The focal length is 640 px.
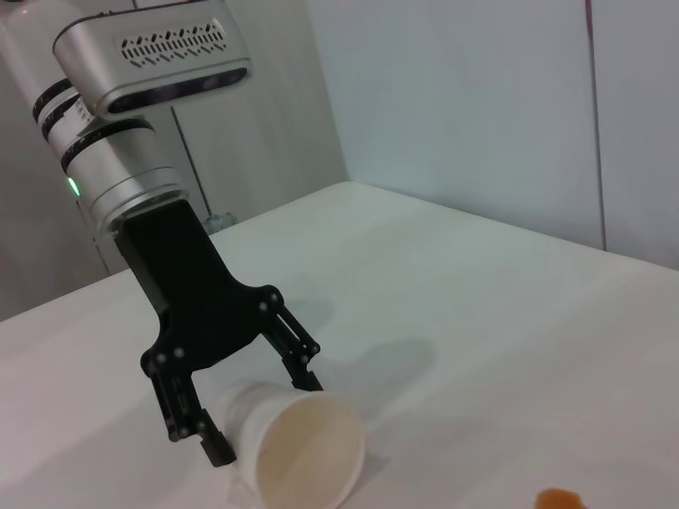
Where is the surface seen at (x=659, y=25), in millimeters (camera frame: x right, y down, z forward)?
(227, -168, 471)

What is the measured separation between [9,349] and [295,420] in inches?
16.77

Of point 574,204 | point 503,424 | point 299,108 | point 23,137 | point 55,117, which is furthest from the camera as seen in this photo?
point 23,137

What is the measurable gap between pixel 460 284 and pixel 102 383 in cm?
32.4

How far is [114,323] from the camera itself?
65.4 centimetres

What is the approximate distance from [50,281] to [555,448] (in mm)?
2201

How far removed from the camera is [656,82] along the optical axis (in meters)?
0.49

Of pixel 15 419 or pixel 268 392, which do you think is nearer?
pixel 268 392

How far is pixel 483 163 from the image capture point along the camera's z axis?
2.244ft

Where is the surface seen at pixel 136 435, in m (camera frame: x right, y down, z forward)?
(-0.155, 0.132, 0.477)

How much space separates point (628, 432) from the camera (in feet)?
1.25

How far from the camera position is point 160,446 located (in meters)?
0.46

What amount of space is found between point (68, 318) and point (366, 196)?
38.4 cm

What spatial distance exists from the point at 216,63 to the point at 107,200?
9.5 centimetres

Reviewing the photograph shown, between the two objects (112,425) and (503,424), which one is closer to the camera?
(503,424)

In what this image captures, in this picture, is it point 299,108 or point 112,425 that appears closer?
point 112,425

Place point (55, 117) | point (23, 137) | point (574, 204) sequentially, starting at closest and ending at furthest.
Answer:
point (55, 117)
point (574, 204)
point (23, 137)

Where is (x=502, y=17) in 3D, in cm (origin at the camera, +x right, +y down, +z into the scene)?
(14.1, -21.6, 58.5)

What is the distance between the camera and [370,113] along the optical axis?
0.82 metres

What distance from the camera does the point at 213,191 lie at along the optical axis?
7.434ft

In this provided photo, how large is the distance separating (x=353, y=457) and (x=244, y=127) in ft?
5.16

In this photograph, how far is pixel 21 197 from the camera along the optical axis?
6.994ft

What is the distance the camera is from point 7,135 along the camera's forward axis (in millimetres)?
2061
